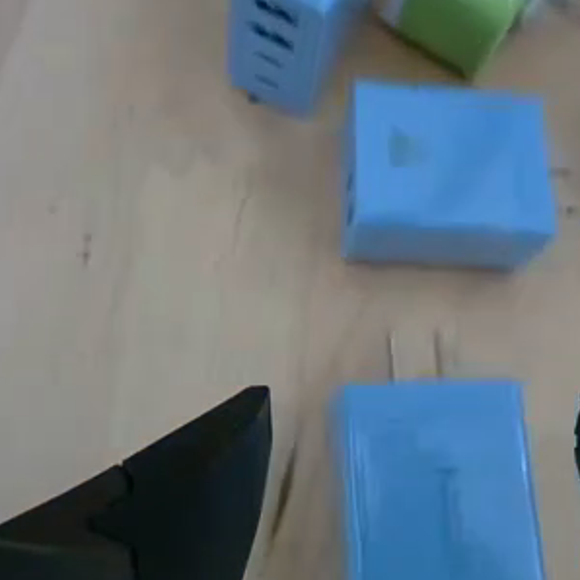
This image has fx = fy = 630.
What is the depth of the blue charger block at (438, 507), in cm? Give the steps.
Real span ≈ 4.4 cm
Opposite edges: (345, 515), (533, 500)
Span in the image = sqrt((533 - 345)^2 + (515 - 500)^2) = 189 px
Distance from the camera = focal length * real span / span in the image = 630 * 4.4 / 189 = 14.7 cm
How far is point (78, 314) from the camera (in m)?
0.164
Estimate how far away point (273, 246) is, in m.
0.181
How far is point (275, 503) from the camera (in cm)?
15.9
